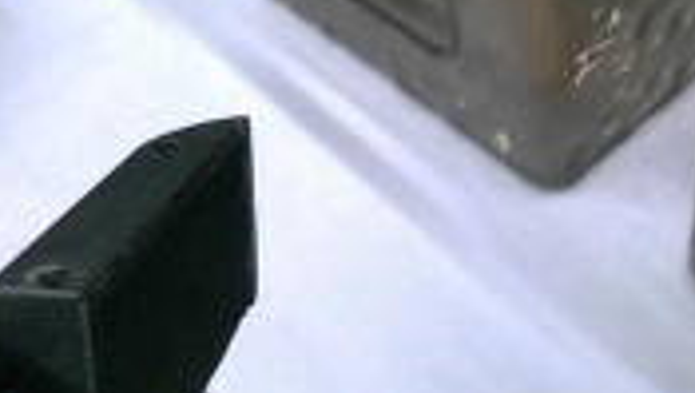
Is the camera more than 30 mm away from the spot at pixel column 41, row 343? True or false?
True.
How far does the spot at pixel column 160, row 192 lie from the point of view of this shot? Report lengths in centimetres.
Roughly 8.1 cm.
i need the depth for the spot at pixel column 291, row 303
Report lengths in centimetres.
Roughly 23.2 cm.
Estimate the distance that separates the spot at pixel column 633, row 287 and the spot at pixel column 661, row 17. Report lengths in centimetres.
Roughly 7.1 cm.
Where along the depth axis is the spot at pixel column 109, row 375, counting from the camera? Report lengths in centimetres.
Roughly 7.1 cm.
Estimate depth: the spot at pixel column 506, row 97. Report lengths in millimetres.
Roughly 224 mm.
